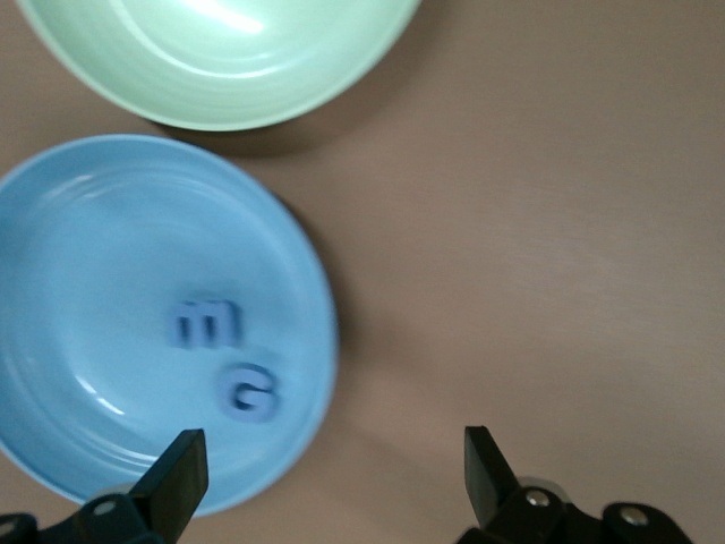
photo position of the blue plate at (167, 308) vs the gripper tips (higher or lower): higher
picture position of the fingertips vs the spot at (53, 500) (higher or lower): higher
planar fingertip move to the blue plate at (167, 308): 98 millimeters left; 31 millimeters up
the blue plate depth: 242 millimeters
